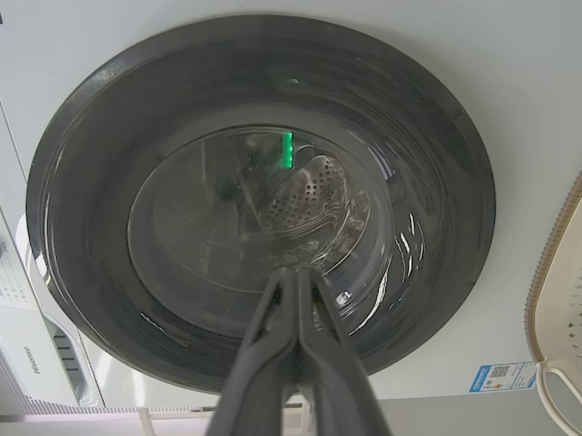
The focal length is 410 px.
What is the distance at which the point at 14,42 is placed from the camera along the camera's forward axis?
0.344 meters

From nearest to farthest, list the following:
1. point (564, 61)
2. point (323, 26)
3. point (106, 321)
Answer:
point (323, 26) → point (564, 61) → point (106, 321)

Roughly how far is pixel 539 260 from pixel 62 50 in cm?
55.4

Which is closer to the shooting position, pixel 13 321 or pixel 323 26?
pixel 323 26

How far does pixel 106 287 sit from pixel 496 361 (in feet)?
1.762

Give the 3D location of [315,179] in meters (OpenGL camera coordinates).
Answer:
(0.029, 0.045, -0.475)

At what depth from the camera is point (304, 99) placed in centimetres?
35.2

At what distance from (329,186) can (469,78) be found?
0.183 m

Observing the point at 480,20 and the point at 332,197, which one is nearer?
the point at 480,20

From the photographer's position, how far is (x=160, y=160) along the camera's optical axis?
1.294 ft

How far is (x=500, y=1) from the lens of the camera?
1.118 feet

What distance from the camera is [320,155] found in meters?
0.453

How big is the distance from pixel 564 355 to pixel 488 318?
0.114 metres

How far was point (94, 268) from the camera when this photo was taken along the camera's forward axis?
17.24 inches

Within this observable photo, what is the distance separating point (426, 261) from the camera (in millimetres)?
452

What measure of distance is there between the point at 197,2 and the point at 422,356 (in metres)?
0.521

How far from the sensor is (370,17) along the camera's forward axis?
0.345 meters

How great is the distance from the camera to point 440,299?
0.484 meters

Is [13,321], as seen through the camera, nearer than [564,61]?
No

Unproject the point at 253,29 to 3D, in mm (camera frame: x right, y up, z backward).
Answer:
(-27, 141, -308)

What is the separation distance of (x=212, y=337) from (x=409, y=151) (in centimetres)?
33.2

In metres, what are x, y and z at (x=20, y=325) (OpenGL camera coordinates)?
(-0.353, -0.141, -0.538)

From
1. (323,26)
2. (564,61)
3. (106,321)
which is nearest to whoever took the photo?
(323,26)
